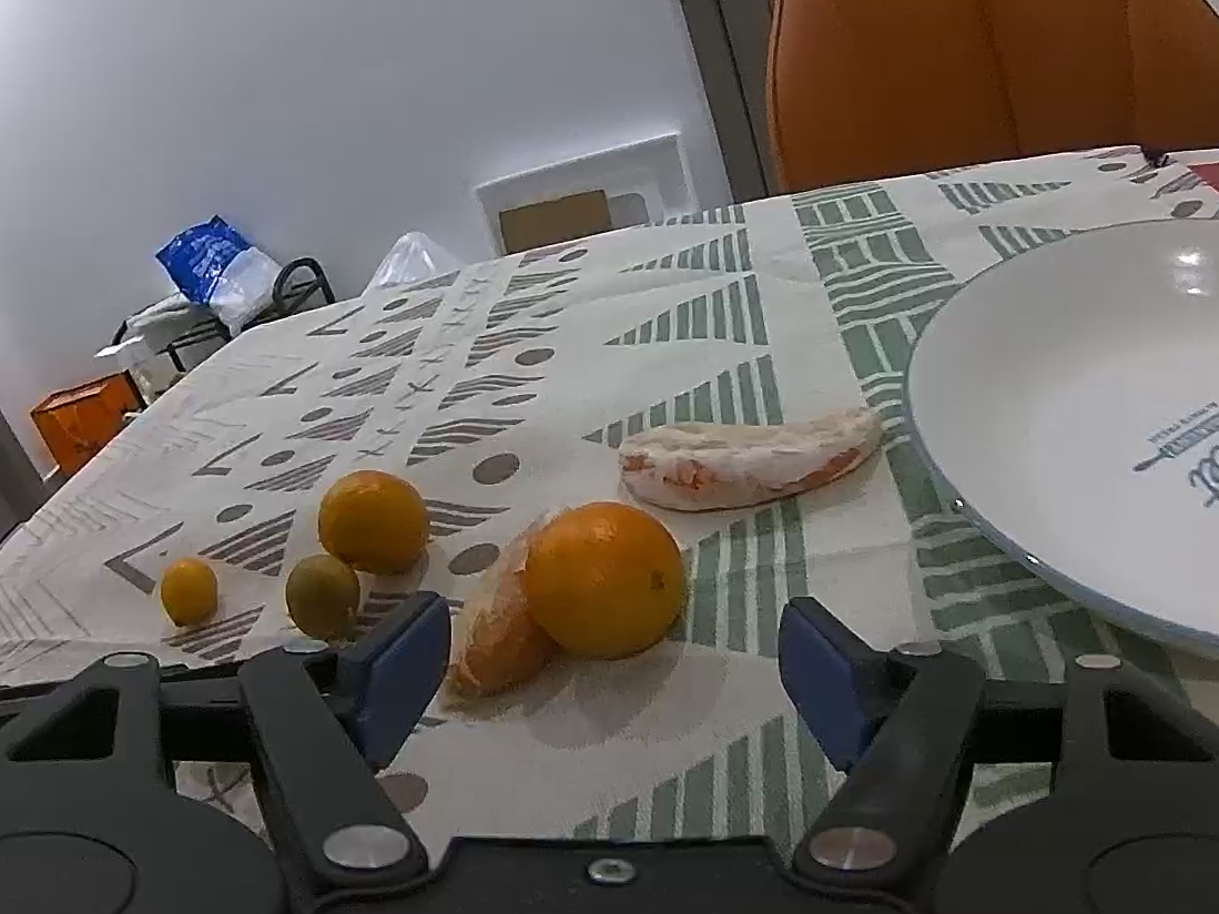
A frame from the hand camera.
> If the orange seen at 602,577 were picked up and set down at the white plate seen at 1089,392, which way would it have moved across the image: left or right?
Right
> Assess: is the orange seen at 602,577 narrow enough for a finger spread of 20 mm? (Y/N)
N
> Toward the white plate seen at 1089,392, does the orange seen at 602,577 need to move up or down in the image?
Up
